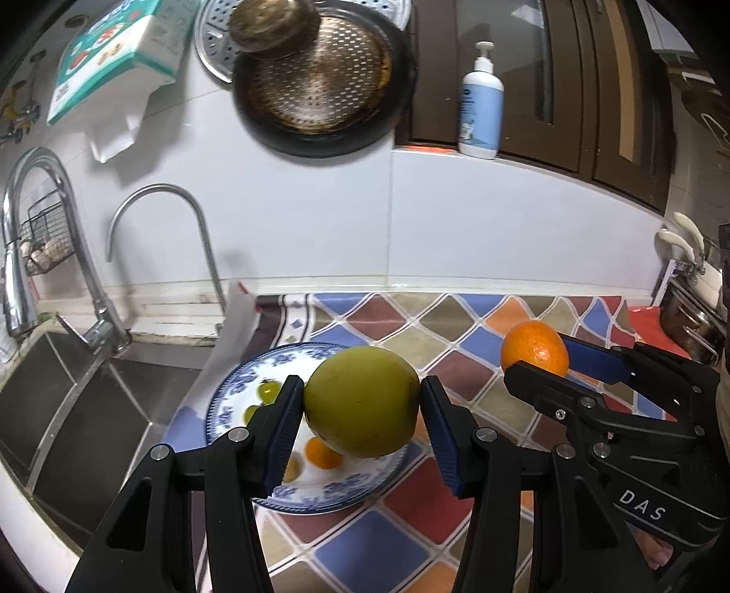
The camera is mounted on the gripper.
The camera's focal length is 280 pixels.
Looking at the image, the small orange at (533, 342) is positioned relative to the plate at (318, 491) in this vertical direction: up.
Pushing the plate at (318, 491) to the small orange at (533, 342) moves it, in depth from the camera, closer
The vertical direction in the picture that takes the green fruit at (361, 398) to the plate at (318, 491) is down.
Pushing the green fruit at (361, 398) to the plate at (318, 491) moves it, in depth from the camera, farther
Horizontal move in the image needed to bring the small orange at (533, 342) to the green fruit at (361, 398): left.
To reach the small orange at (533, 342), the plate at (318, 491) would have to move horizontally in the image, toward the right.
